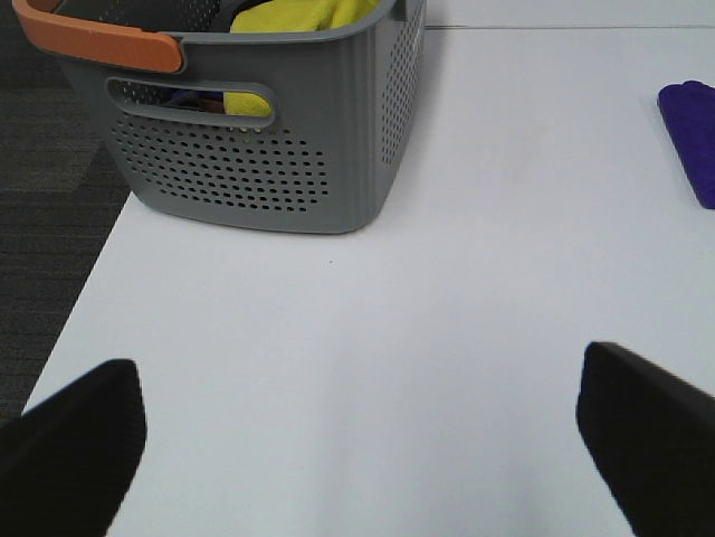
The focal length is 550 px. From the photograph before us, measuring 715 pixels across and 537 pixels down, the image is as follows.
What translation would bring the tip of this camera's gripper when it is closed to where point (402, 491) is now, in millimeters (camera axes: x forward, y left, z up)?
(220, -29, -120)

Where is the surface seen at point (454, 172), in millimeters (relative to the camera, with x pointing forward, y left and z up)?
(523, -94, 67)

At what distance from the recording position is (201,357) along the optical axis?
1.334 ft

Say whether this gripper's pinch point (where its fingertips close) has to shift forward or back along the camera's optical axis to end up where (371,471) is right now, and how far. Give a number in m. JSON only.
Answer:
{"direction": "forward", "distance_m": 0.228}

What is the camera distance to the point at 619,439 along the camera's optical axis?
106 mm

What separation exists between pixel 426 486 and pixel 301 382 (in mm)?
108

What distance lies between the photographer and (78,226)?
153.0 cm

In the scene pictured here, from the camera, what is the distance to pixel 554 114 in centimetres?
57.1

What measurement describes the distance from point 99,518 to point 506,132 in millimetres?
522

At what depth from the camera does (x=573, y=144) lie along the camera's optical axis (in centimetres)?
54.0

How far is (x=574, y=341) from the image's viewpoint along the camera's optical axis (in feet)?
1.321

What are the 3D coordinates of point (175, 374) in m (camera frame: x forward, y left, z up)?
(0.399, 0.129, -0.094)

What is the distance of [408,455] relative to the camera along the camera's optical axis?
355 millimetres

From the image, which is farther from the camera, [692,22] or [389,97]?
[692,22]

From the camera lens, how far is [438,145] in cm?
54.8

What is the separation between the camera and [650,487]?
97 mm

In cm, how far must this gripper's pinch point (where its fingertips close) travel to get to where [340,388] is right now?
27.4

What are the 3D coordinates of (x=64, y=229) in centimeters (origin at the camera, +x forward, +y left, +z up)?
(152.8, 80.0, 3.9)

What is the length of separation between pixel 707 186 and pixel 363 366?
1.119ft

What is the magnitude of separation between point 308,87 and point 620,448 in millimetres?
292

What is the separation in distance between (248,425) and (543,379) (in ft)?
0.669

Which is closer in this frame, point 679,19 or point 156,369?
point 156,369

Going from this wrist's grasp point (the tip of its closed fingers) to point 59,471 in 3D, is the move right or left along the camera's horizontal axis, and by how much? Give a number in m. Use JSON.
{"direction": "left", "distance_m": 0.048}

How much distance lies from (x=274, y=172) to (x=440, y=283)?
0.515ft

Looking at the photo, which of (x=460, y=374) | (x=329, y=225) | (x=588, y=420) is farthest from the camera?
(x=329, y=225)

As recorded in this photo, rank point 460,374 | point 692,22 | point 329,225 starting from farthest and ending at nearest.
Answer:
1. point 692,22
2. point 329,225
3. point 460,374

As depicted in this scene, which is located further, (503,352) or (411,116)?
(411,116)
